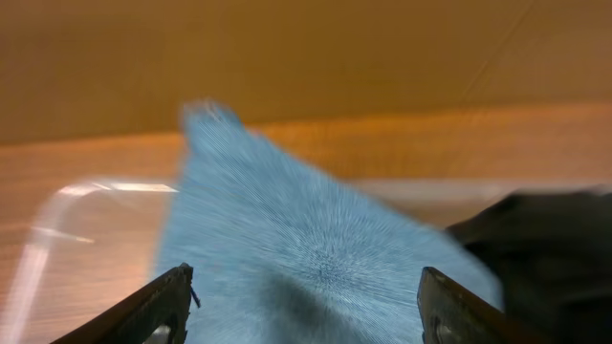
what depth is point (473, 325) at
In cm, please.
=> approximately 6.5 cm
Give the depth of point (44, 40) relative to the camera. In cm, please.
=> approximately 21.9 cm
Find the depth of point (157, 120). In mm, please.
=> approximately 316 mm
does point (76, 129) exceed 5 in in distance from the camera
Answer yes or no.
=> yes
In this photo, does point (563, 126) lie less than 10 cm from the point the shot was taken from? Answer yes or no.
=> no
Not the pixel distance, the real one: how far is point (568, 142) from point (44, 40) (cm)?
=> approximately 45.3 cm
